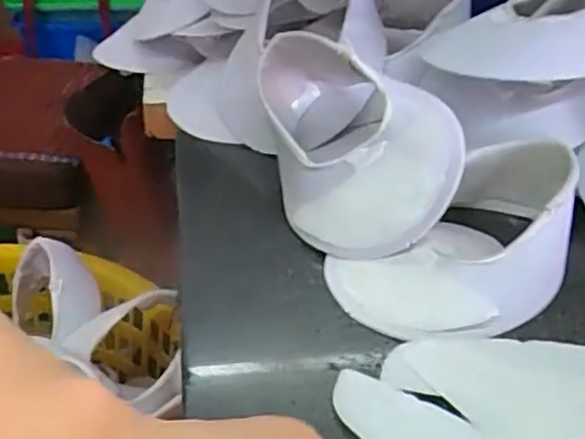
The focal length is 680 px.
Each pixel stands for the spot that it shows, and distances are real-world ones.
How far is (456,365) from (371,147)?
0.458 ft

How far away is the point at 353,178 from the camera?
419 mm

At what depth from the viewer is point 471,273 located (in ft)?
1.259

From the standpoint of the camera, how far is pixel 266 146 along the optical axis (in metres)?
0.524

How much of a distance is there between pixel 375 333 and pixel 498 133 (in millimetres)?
175

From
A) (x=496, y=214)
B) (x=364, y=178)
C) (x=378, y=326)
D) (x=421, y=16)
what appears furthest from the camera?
(x=421, y=16)

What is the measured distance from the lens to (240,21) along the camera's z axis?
58.7cm

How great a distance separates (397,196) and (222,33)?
0.972 feet

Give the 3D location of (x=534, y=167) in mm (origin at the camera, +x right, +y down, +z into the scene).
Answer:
(157, -33, 437)

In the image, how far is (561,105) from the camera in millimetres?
439

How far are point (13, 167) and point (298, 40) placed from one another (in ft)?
2.069

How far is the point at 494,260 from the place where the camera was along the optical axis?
385 millimetres

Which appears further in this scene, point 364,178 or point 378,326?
point 364,178

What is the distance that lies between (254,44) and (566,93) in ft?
0.725

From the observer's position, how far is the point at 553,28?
1.388 ft

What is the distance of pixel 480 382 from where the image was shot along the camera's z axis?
33.7 centimetres

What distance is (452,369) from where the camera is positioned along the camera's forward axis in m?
0.344

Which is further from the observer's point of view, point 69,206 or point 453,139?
point 69,206

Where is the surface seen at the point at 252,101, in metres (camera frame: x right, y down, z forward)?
(-0.030, -0.089, 0.519)

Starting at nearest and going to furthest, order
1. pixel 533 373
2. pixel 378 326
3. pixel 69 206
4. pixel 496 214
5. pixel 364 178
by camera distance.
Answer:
1. pixel 533 373
2. pixel 378 326
3. pixel 364 178
4. pixel 496 214
5. pixel 69 206

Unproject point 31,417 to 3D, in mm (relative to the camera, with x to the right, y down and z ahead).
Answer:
(-64, 49, 170)

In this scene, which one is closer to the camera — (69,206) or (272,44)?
(272,44)

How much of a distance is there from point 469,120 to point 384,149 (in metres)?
0.089
